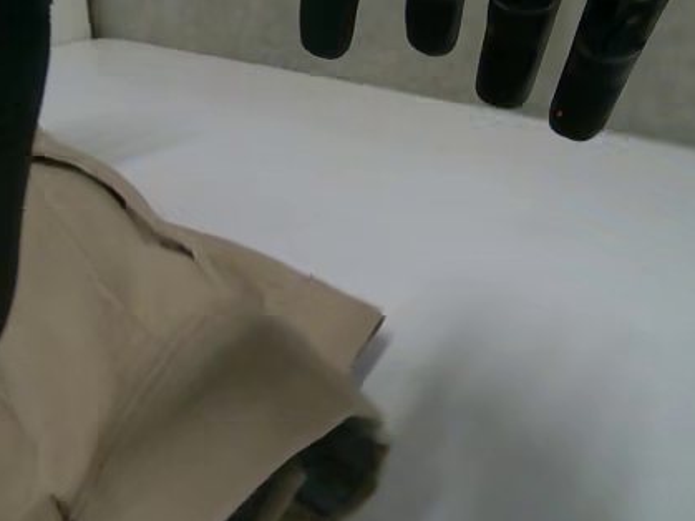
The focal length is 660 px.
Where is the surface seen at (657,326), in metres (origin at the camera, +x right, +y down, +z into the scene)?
(0.144, 0.031, 0.313)

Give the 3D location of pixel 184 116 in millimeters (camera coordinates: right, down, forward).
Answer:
(-148, -131, 592)

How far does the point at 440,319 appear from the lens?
30.7 centimetres

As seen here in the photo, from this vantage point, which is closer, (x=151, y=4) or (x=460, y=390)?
(x=460, y=390)

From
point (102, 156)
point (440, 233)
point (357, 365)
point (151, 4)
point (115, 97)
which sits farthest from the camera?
point (151, 4)

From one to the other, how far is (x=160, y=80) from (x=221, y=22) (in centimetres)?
13.5

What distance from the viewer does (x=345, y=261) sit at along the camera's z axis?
35.5 cm

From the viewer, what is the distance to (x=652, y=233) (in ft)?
1.35

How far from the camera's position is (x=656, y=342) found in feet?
0.99

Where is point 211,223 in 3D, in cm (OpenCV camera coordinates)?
(-8.2, -2.2, 39.3)

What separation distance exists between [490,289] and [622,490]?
0.13m

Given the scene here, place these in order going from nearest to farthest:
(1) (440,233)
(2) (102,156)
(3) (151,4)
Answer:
(1) (440,233), (2) (102,156), (3) (151,4)

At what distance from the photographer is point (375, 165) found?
0.50 meters

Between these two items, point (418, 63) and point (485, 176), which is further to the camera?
point (418, 63)

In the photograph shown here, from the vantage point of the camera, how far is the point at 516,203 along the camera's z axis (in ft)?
1.44

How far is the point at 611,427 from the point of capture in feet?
0.81

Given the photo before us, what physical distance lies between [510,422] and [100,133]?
1.426 ft

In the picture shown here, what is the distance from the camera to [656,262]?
0.37 meters

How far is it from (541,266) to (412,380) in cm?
13.1

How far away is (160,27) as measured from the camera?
842 mm

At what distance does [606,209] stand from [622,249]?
0.203 ft

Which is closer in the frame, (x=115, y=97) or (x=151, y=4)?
(x=115, y=97)

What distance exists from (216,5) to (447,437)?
0.69 metres
